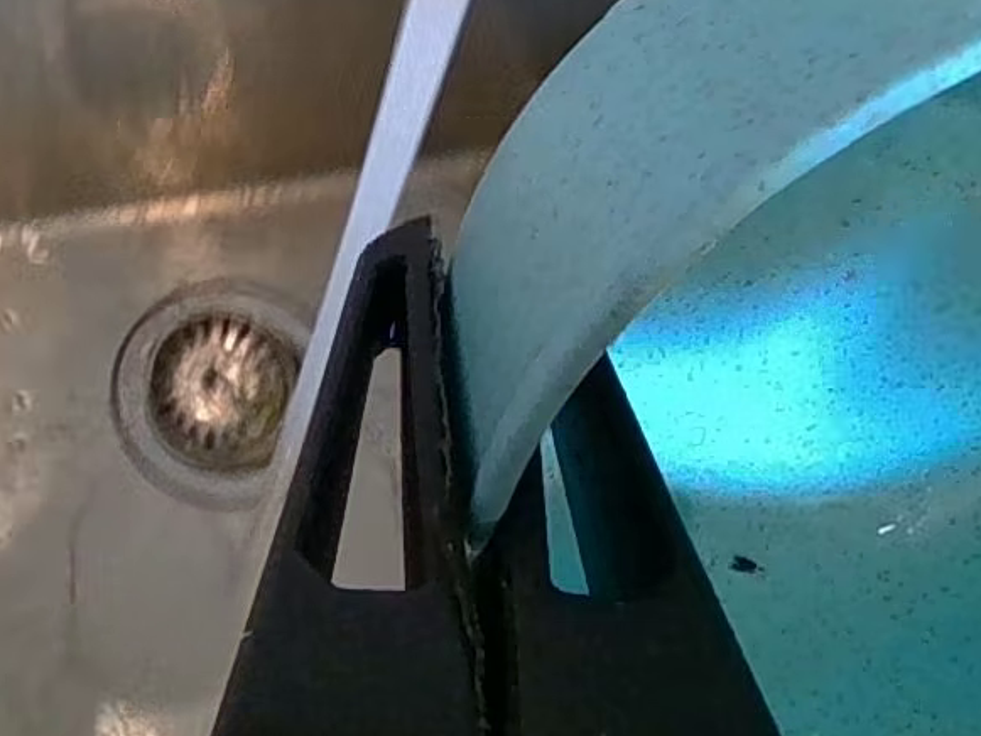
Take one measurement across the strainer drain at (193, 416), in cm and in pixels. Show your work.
Physical size ≈ 10.7 cm
Edges: (171, 492), (232, 283)
Size in the image = √((232 - 171)² + (492 - 283)²) = 218 px
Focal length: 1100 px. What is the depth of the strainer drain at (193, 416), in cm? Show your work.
Distance from the camera = focal length · physical size / size in the image = 1100 · 10.7 / 218 = 54.0 cm
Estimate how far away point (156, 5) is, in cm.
42.7
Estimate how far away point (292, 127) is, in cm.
52.8
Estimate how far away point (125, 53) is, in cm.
44.8
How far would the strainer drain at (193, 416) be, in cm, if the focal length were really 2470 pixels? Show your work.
Distance from the camera = focal length · physical size / size in the image = 2470 · 10.7 / 218 = 121.2 cm
